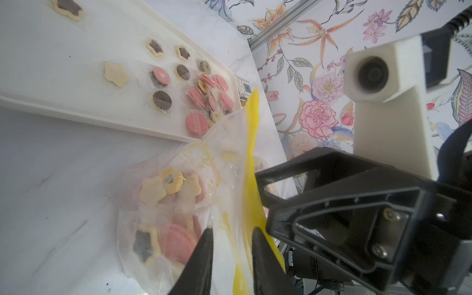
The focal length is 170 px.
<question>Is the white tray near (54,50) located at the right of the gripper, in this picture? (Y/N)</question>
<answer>N.</answer>
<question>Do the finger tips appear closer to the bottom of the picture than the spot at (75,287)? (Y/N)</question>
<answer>N.</answer>
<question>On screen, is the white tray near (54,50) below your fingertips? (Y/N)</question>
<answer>N.</answer>
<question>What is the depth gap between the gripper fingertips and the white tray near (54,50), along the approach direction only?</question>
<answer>14.5 cm.</answer>
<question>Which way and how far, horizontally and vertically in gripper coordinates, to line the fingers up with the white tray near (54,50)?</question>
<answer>Left: 19.9 cm and up: 9.2 cm.</answer>
